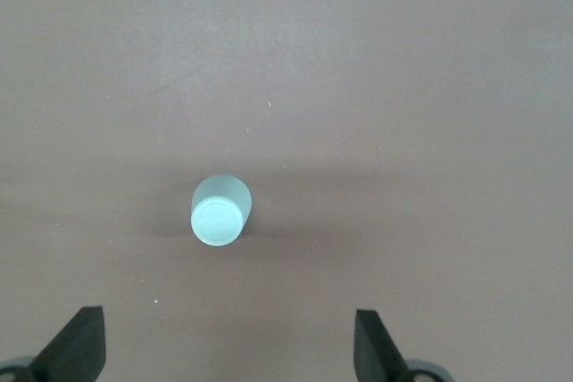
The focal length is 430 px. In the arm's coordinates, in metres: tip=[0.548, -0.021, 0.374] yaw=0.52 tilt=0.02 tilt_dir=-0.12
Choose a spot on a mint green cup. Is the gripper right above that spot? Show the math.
Mint green cup: pixel (221, 204)
Going straight down, the gripper lands at: (244, 173)
Offset right in the picture ≈ -0.024 m
Offset up in the picture ≈ -0.020 m
Picture right, in the arm's axes = (cos(yaw), sin(yaw)) = (cos(0.52), sin(0.52)) = (0.868, 0.497)
Picture up, in the arm's axes = (-sin(yaw), cos(yaw)) = (-0.497, 0.868)
Move = offset right * picture right + offset up * picture up = -0.024 * (0.868, 0.497) + (-0.020) * (-0.497, 0.868) = (-0.011, -0.029) m
New position = tip + move = (0.548, -0.021) + (-0.011, -0.029) = (0.537, -0.050) m
Distance to move = sqrt((-0.011)^2 + (-0.029)^2) = 0.031 m
Lined up (within 0.02 m)? 0.031 >= 0.02, so no
